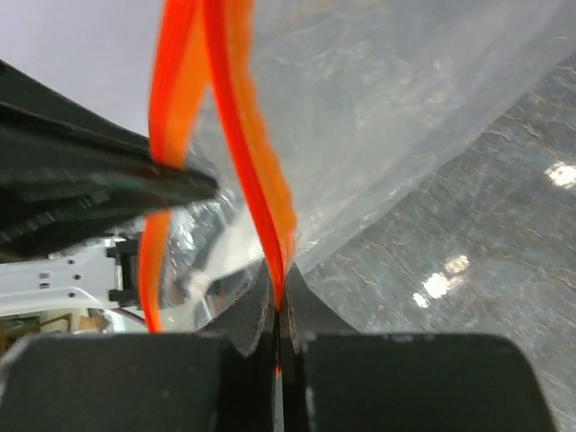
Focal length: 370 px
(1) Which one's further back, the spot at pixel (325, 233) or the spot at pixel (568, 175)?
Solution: the spot at pixel (325, 233)
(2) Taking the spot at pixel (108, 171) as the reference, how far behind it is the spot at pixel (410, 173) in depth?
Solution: 18.5 cm
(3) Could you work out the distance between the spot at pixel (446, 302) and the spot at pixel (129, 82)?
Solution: 55.5 cm
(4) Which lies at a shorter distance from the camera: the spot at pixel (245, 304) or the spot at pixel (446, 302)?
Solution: the spot at pixel (245, 304)
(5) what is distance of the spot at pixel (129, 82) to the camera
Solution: 58.4 cm
